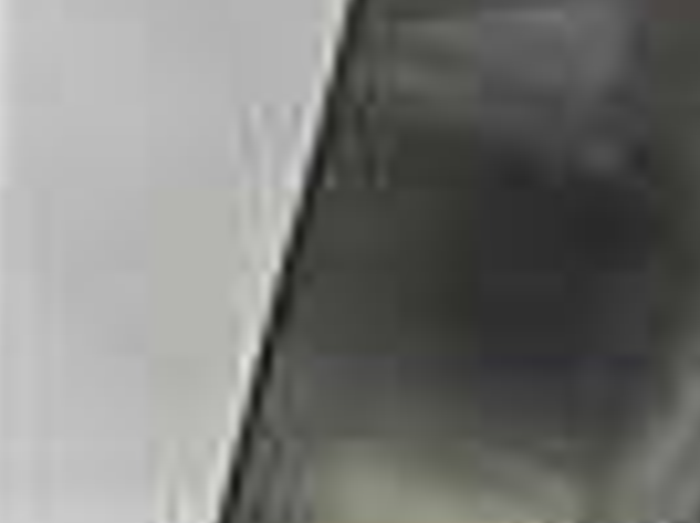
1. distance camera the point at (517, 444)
The camera is 236 millimeters from the point at (517, 444).
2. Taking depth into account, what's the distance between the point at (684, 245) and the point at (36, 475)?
They're about 137 millimeters apart.
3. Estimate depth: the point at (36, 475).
About 156 millimeters from the camera.
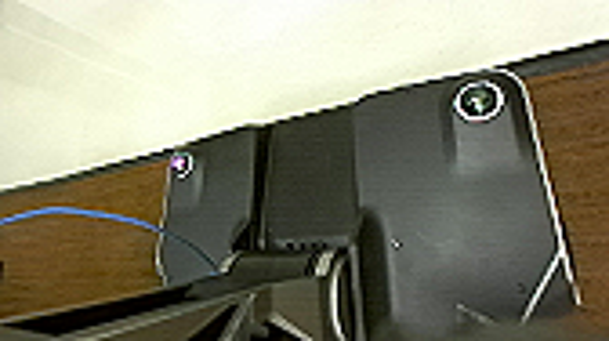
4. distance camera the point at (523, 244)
The camera is 373 millimeters from the point at (523, 244).
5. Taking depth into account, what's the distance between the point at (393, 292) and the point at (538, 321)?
They're about 152 millimeters apart.
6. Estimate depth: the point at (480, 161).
About 412 millimeters from the camera.
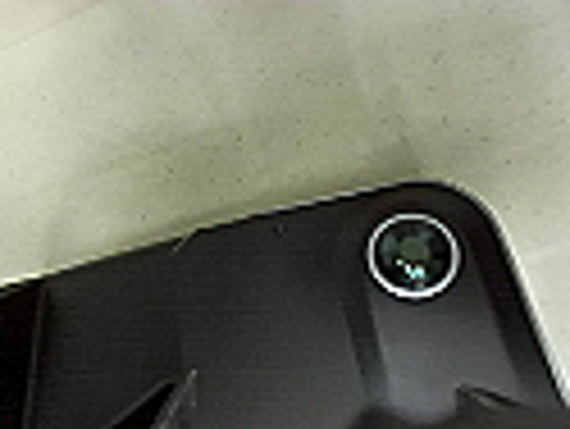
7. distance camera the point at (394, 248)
The camera is 258 millimeters from the point at (394, 248).
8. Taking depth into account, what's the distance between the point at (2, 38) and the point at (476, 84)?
They're about 881 millimeters apart.
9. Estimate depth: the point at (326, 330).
About 267 millimeters from the camera.
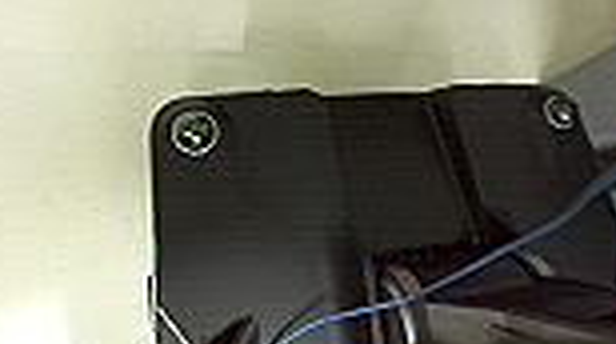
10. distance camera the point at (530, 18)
The camera is 976 millimeters from the point at (530, 18).
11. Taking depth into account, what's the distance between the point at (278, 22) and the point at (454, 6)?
They're about 462 millimeters apart.
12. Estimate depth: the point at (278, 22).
About 803 millimeters from the camera.
